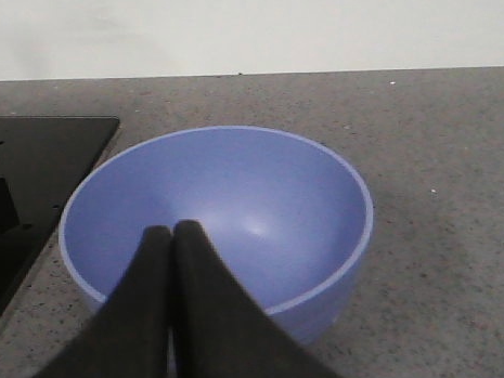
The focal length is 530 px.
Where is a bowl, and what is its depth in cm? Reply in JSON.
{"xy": [282, 208], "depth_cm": 30.9}
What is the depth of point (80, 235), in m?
0.278
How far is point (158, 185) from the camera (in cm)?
33.3
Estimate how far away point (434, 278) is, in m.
0.293
